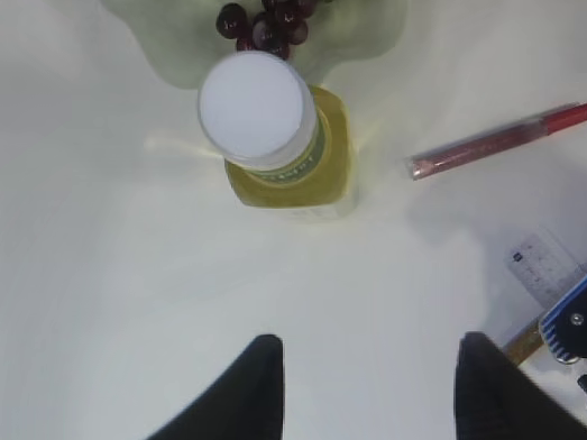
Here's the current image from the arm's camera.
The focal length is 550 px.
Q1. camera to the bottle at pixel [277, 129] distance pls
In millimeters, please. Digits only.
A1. 193

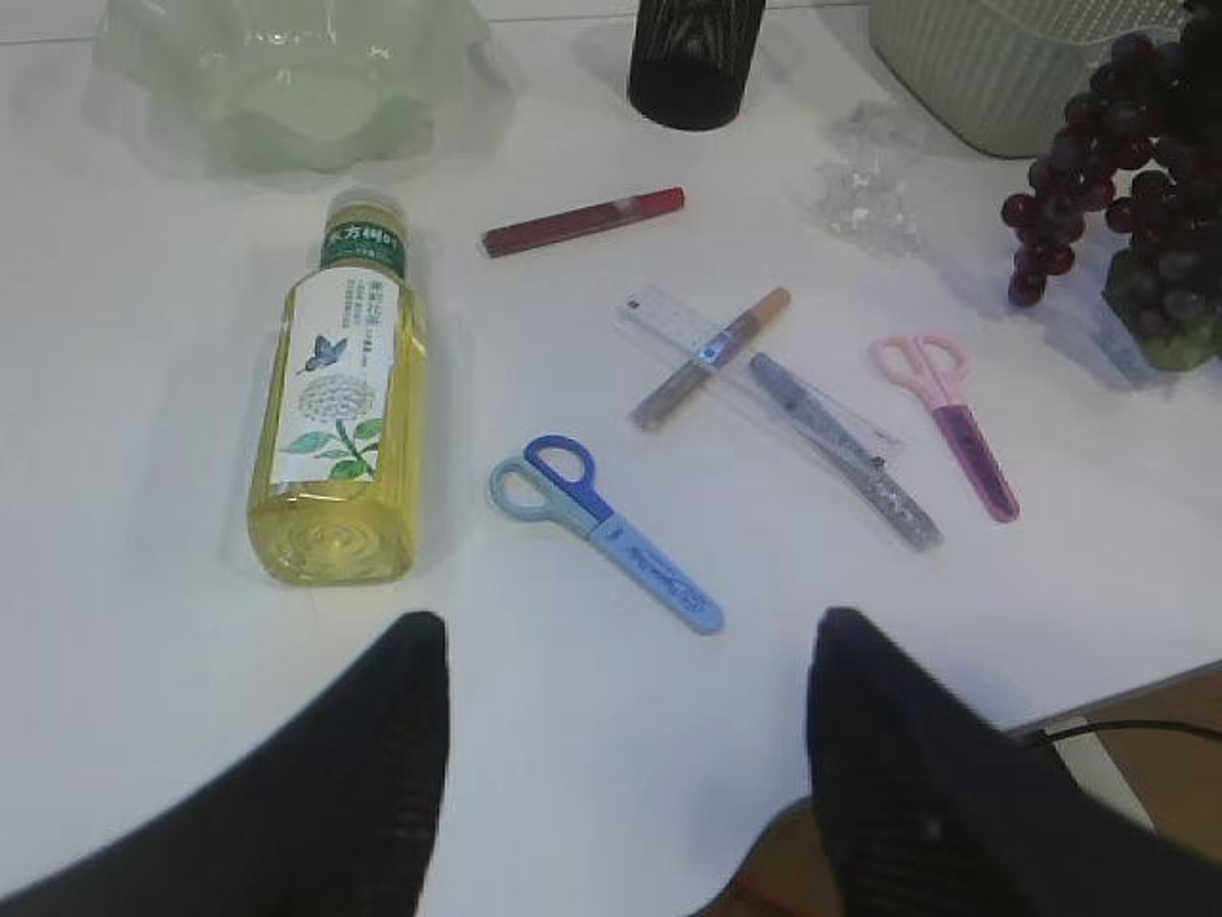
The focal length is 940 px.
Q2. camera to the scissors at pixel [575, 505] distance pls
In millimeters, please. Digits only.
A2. 421

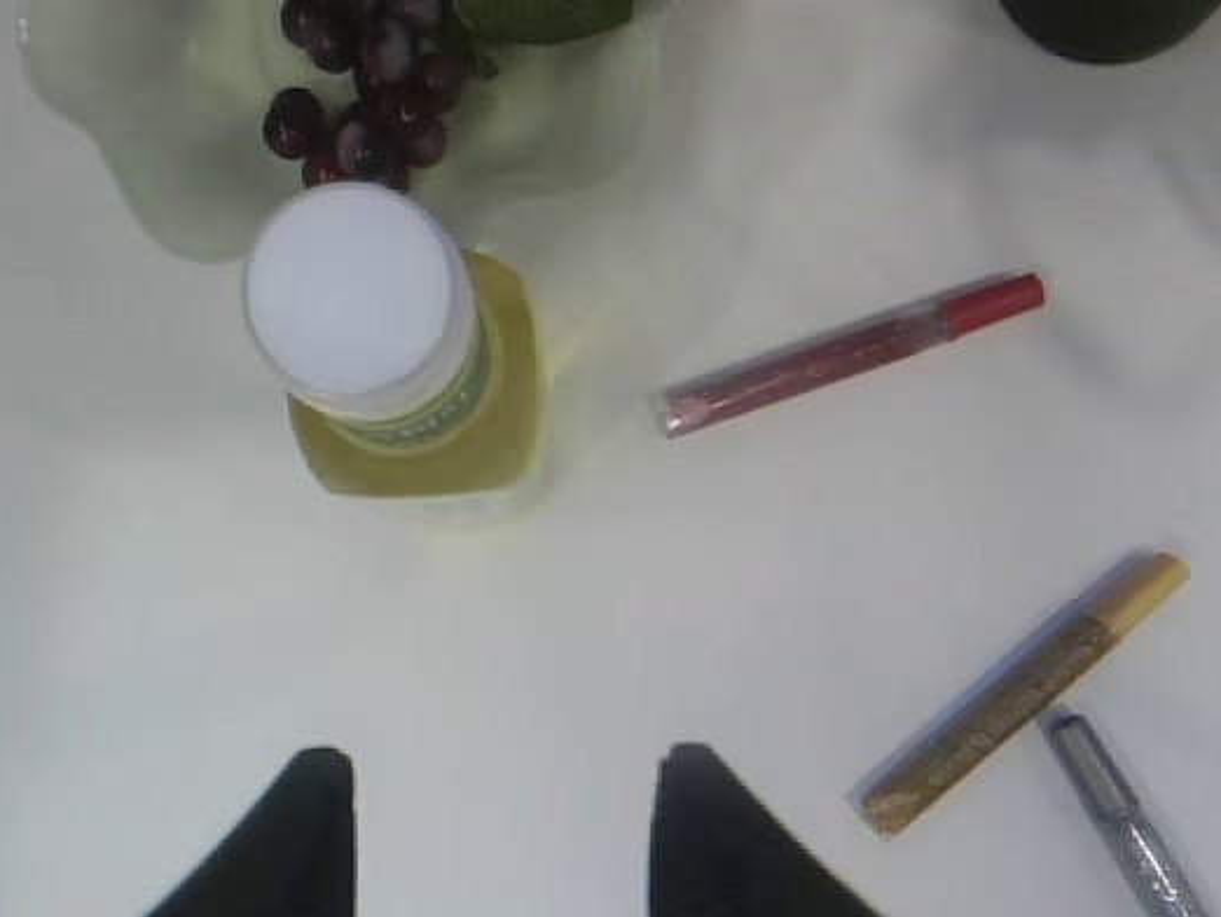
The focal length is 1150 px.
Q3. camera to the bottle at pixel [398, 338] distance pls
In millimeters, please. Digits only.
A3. 199

